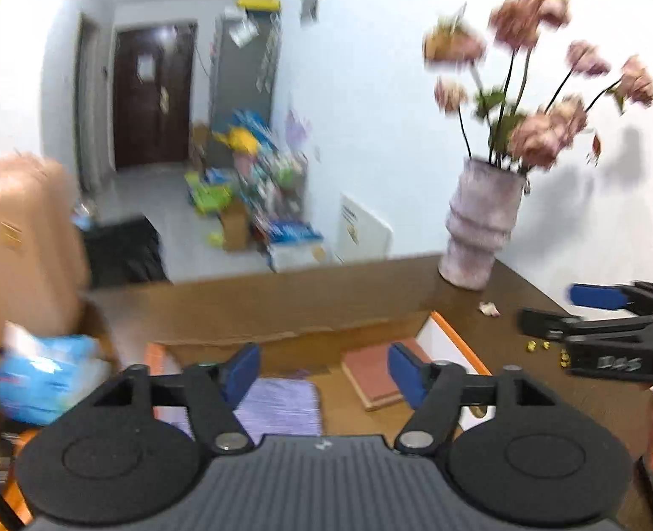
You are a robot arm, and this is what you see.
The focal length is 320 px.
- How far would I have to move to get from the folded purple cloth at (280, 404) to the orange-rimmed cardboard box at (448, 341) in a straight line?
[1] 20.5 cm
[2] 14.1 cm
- [1]
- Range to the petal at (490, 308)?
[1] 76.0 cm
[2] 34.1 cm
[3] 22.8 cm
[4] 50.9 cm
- [4]
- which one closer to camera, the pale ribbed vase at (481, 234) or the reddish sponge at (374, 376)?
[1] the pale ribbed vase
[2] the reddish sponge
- [2]
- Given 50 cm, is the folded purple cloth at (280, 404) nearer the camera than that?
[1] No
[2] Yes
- [2]
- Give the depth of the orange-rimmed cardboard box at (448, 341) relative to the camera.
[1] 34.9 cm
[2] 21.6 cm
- [1]
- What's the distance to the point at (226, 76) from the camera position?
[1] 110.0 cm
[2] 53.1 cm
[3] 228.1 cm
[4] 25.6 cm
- [3]
